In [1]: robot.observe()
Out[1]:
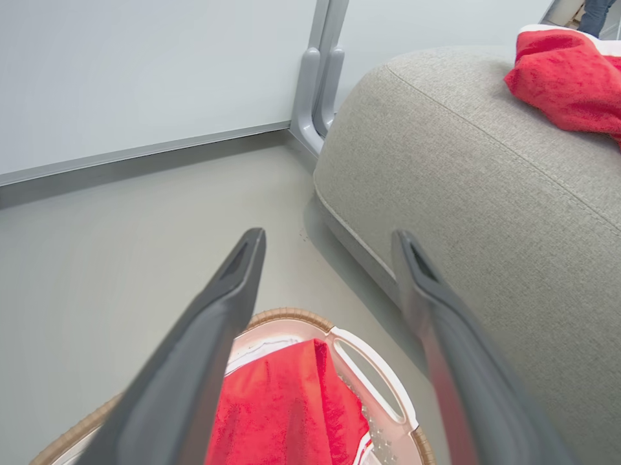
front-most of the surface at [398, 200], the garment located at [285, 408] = The garment located at [285, 408]
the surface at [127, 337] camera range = 41.8 centimeters
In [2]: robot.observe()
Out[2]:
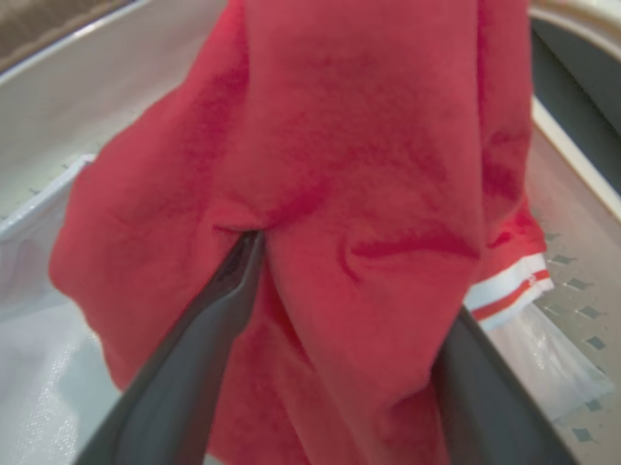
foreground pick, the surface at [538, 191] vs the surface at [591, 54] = The surface at [538, 191]
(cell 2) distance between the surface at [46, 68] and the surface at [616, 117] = 33.1 centimeters
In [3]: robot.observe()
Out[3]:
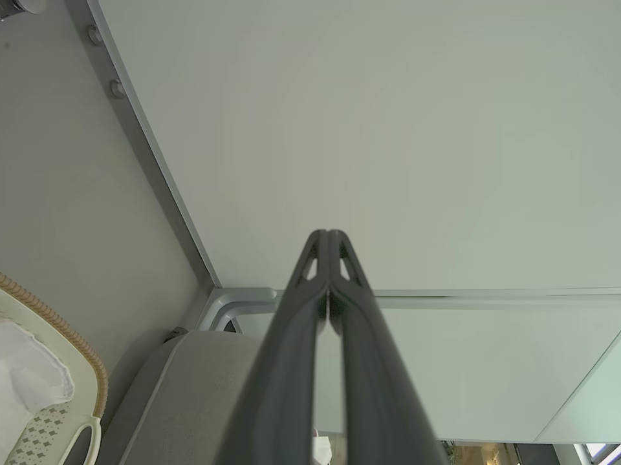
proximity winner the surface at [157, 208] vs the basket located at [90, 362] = The basket located at [90, 362]
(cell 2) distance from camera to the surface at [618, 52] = 7.9 centimeters
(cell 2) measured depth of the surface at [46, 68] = 7.7 centimeters
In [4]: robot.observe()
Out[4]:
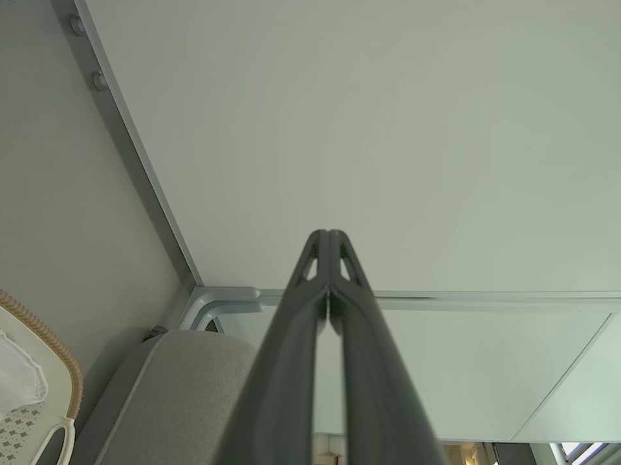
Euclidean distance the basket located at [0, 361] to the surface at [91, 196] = 33.2 centimeters
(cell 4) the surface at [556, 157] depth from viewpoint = 52.8 centimeters
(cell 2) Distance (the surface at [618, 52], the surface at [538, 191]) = 5.7 centimeters
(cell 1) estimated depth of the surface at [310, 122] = 69.5 centimeters
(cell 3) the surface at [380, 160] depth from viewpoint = 59.9 centimeters
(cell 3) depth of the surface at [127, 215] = 67.1 centimeters
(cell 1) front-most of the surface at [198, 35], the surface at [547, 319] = The surface at [547, 319]
